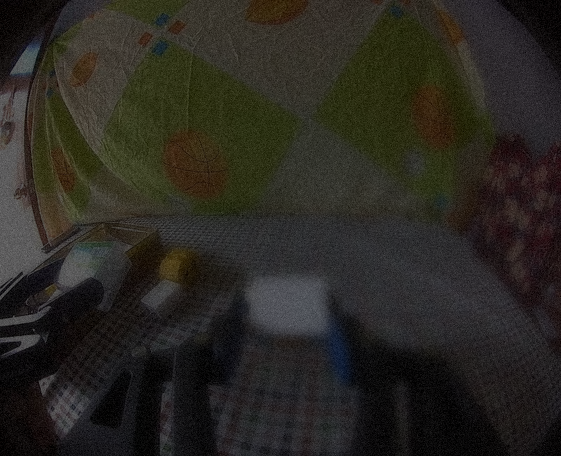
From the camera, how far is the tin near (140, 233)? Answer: 33.2 centimeters.
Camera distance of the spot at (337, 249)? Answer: 34.4 centimeters.
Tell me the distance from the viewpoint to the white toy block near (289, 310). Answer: 9.6 centimeters.
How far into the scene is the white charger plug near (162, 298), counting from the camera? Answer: 20.7 centimeters.
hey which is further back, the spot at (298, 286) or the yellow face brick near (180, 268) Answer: The yellow face brick near (180, 268).
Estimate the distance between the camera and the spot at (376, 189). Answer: 43.2 centimeters.
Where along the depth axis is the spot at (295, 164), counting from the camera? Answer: 41.6 centimeters.
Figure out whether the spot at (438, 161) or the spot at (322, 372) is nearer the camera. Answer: The spot at (322, 372).
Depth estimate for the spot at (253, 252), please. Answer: 34.3 centimeters.
